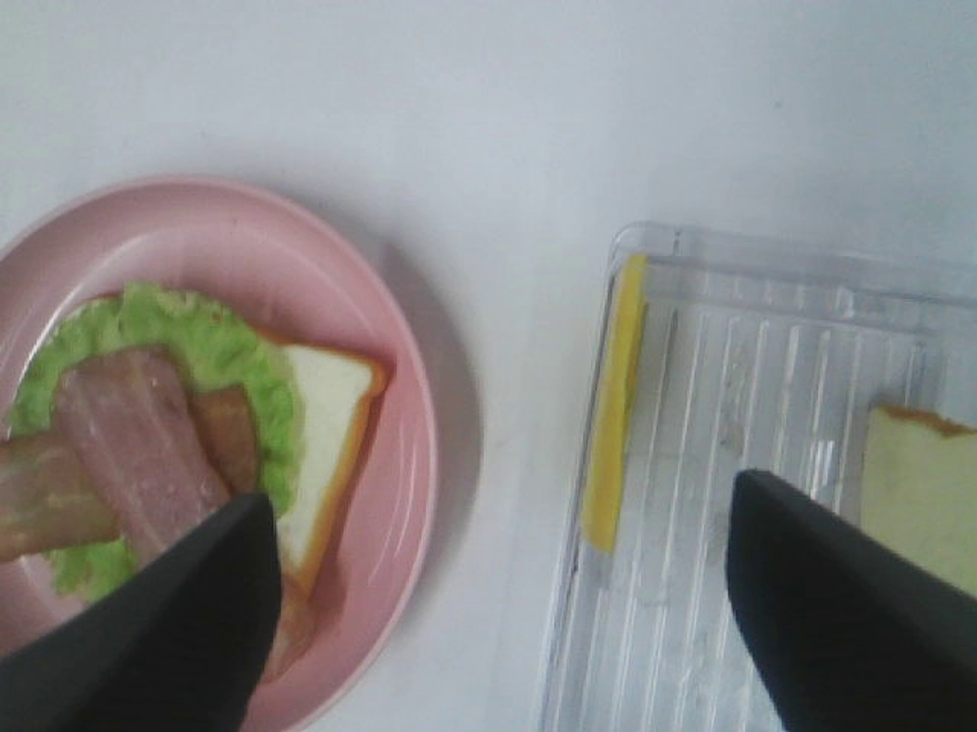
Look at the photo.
Question: Hit the bread slice at (921, 456) sideways toward the farthest side edge of the frame. Which way is that, right or left?
Answer: Left

Question: Turning the photo 90 degrees so its left edge becomes the bottom, would the bread slice at (921, 456) be below or above the gripper?
Answer: Above

Question: To set a cup down right next to the plate at (235, 243), which side of the image should it go on, left or right?
Answer: Left

